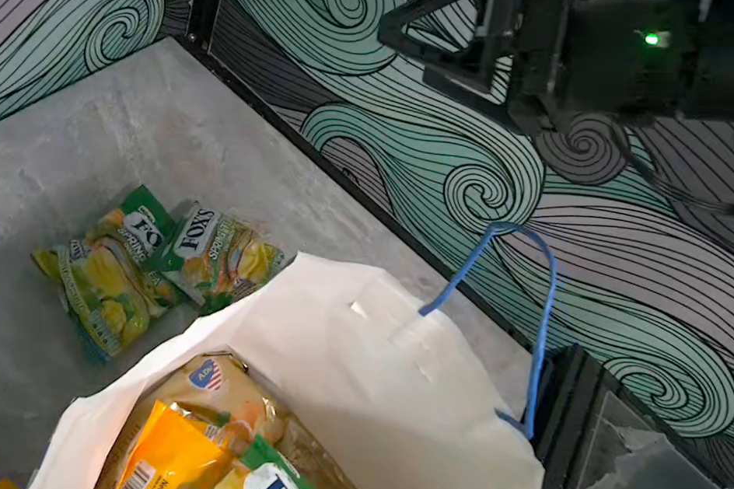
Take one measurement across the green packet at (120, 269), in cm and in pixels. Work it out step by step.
Real span: about 11.5 cm
Edges: (93, 226), (152, 321)
Span in pixels = sqrt((152 - 93)^2 + (321 - 226)^2) = 112 px
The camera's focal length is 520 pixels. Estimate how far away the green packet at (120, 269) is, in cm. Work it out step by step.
Depth = focal length * real span / span in pixels = 520 * 11.5 / 112 = 53.4 cm
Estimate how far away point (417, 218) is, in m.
0.815
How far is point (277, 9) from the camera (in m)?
0.775
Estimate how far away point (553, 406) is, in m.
0.682
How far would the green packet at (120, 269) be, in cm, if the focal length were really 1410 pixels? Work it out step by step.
Depth = focal length * real span / span in pixels = 1410 * 11.5 / 112 = 144.8 cm
